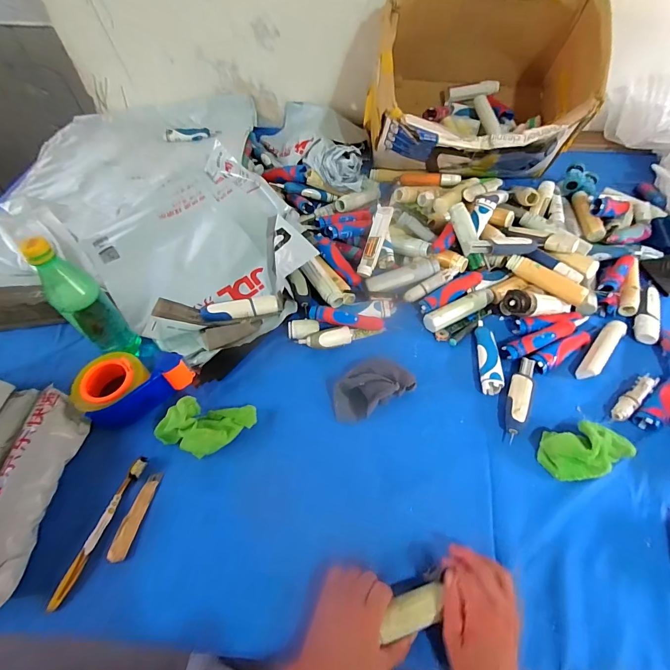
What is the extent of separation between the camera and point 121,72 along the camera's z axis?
98.6 centimetres

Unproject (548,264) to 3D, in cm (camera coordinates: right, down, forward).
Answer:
(39.6, -13.1, 66.7)

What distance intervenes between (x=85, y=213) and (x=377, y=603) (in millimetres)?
906

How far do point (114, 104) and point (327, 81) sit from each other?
0.623 m

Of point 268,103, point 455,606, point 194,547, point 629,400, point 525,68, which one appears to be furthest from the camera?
point 268,103

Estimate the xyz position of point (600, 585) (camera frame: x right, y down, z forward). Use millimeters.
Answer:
(321, 303, 433)

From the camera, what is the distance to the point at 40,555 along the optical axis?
45.2 cm

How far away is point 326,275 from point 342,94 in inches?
26.09

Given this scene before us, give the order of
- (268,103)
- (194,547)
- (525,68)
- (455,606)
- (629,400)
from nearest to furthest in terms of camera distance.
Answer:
1. (455,606)
2. (194,547)
3. (629,400)
4. (525,68)
5. (268,103)

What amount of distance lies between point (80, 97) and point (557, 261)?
170.7 cm

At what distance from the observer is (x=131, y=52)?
3.111ft

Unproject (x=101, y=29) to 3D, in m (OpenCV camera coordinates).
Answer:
(-0.590, -0.771, 0.906)

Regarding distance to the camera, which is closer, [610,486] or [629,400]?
[610,486]

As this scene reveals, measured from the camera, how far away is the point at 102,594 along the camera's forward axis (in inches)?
17.10

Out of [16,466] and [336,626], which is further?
[16,466]

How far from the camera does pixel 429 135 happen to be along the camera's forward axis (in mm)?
707

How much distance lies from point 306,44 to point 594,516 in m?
1.169

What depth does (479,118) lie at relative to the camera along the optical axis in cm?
89.0

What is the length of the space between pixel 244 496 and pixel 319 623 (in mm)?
177

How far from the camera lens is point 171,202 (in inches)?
30.97

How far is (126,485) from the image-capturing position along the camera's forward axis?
0.502 meters

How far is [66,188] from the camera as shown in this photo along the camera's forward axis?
0.871 meters

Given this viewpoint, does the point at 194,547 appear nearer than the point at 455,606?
No
